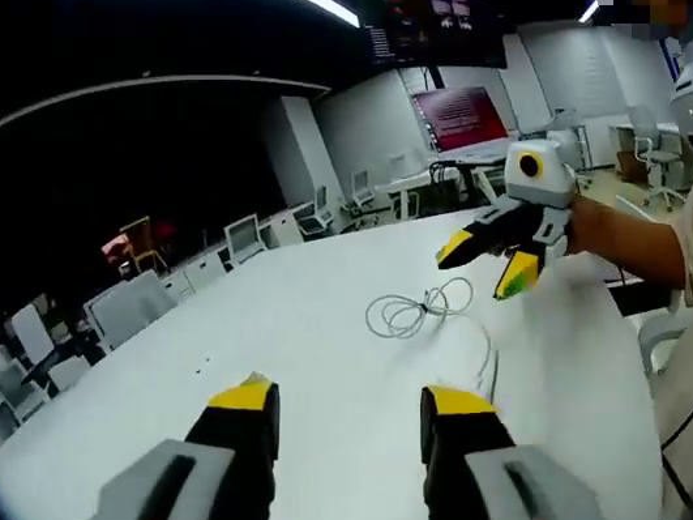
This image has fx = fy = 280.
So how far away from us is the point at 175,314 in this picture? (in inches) 32.6 inches
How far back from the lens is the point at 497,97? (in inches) 130.0 inches
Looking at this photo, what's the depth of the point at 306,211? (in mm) 3556 millimeters
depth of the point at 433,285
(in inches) 17.2 inches
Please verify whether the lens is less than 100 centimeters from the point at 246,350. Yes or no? Yes
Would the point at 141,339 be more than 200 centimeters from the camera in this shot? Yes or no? No
